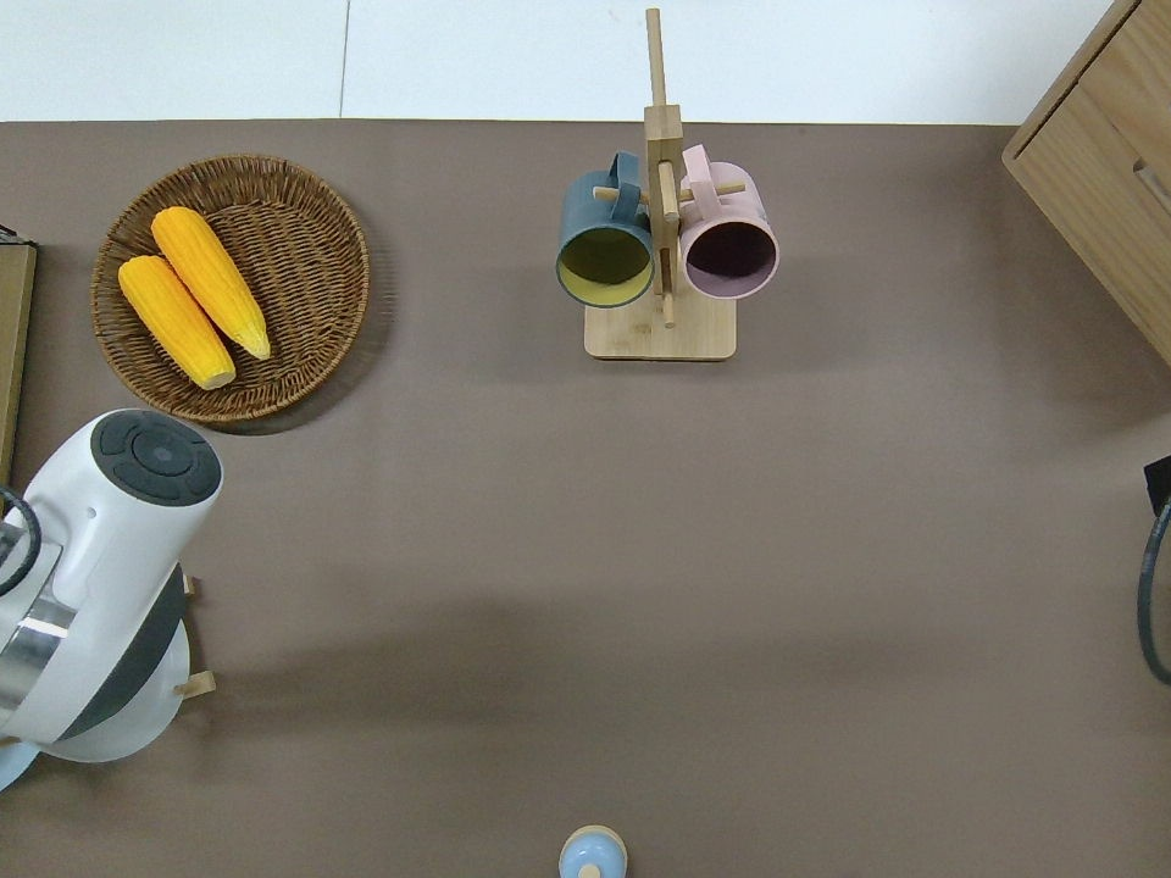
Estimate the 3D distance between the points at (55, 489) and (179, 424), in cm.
6.6
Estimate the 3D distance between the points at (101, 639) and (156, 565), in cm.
5.2
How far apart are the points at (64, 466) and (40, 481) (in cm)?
2.3
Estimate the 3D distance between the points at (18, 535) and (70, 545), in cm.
3.1
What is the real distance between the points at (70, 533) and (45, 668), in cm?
6.6
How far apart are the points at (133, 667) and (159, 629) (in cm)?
2.4
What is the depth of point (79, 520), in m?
0.427
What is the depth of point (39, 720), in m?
0.418
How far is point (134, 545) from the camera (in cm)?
44.3
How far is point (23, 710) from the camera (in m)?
0.412
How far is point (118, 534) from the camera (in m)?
0.436
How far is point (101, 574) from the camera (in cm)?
43.0
